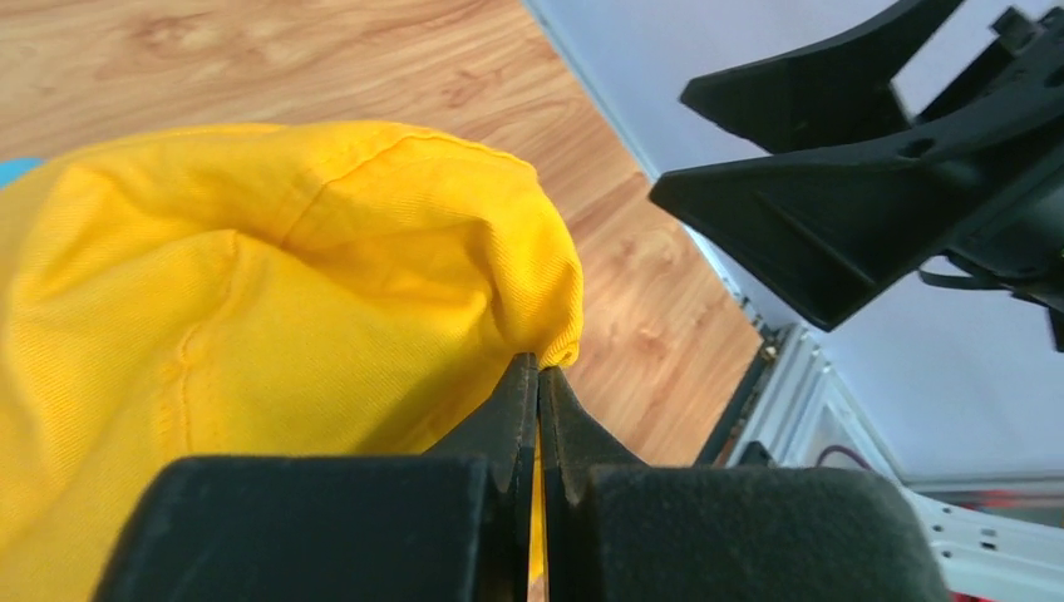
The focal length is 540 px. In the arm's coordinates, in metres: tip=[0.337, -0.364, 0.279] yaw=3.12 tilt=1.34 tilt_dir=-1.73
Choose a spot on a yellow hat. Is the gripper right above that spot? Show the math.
Yellow hat: at (282, 287)
Going straight down, the gripper lands at: (539, 373)
Error right in the picture ≈ -0.067 m
Error up in the picture ≈ 0.015 m
Picture right, in the arm's axes = (cos(yaw), sin(yaw)) = (cos(3.12), sin(3.12)) = (-1.000, 0.022)
Picture up, in the arm's axes = (-sin(yaw), cos(yaw)) = (-0.022, -1.000)
Move = error right * picture right + error up * picture up = -0.067 * (-1.000, 0.022) + 0.015 * (-0.022, -1.000) = (0.067, -0.016) m
Goal = tip + move = (0.337, -0.364) + (0.067, -0.016) = (0.404, -0.380) m
Length of the move = sqrt(0.067^2 + (-0.016)^2) = 0.069 m
Lined up (within 0.02 m)? 0.069 >= 0.02, so no
